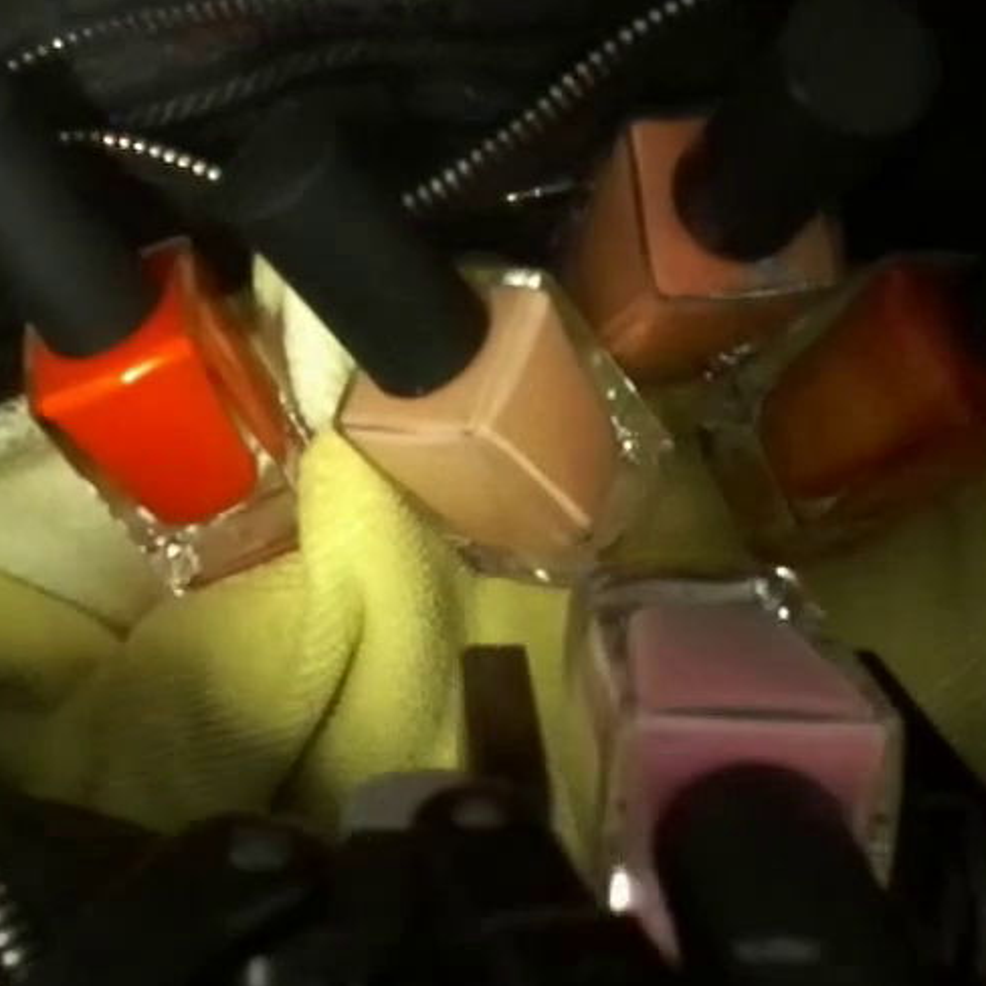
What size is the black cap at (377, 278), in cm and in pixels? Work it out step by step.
Actual size ≈ 3.8 cm
Edge pixels: (249, 139), (463, 371)
Size in pixels = √((463 - 249)² + (371 - 139)²) = 316 px
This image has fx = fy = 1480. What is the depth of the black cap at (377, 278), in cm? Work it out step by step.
Distance = focal length × actual size / size in pixels = 1480 × 3.8 / 316 = 17.8 cm
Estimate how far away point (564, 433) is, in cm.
18.7
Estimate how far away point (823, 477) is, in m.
0.21
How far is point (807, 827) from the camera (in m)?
0.13
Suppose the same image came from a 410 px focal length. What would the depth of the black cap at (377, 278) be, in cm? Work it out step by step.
Distance = focal length × actual size / size in pixels = 410 × 3.8 / 316 = 4.9 cm
